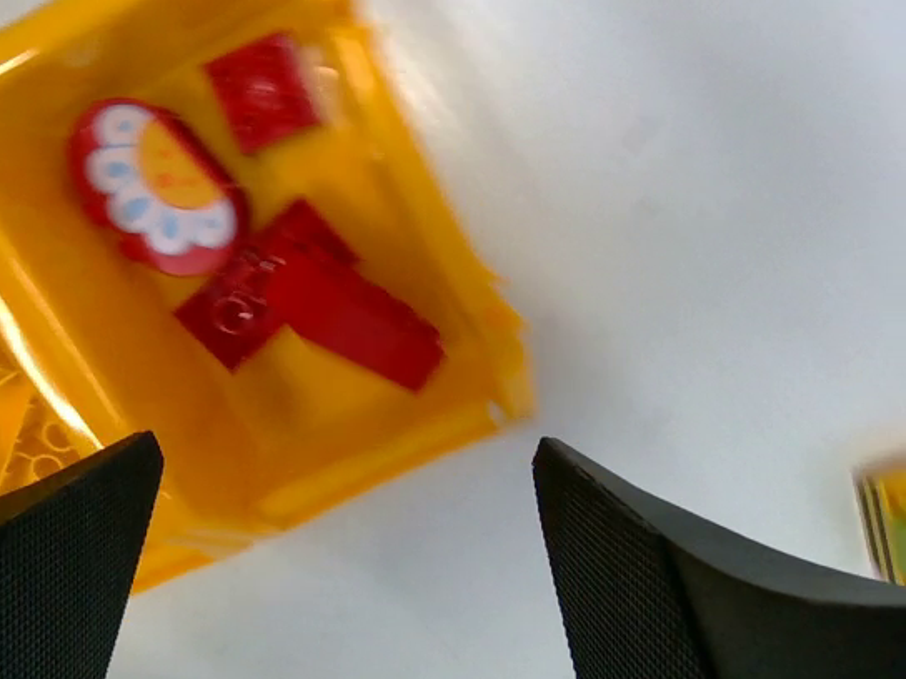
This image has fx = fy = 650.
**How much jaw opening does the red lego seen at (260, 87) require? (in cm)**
3.1 cm

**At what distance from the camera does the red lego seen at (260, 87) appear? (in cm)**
23.6 cm

